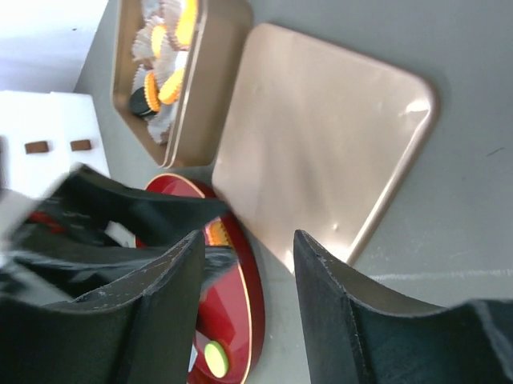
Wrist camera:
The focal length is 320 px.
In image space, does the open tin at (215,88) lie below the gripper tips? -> no
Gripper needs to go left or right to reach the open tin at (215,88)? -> left
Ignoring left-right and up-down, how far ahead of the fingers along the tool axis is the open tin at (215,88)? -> approximately 194 mm
